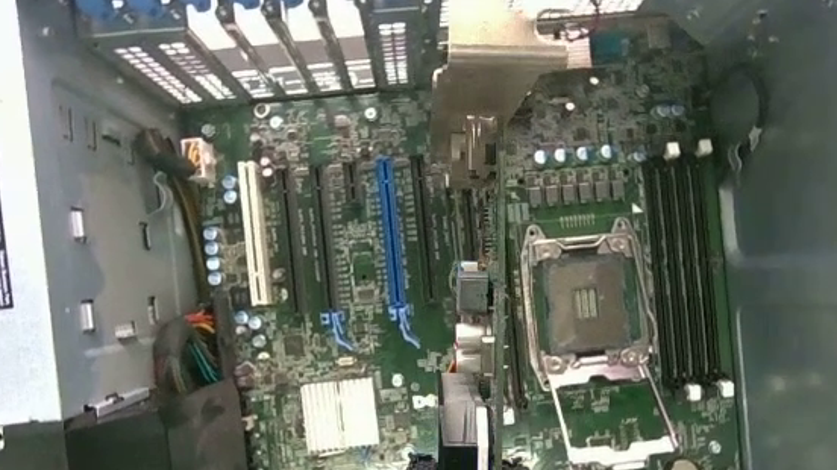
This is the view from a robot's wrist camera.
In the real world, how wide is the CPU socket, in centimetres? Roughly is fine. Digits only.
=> 8
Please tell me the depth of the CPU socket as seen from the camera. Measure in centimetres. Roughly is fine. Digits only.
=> 37
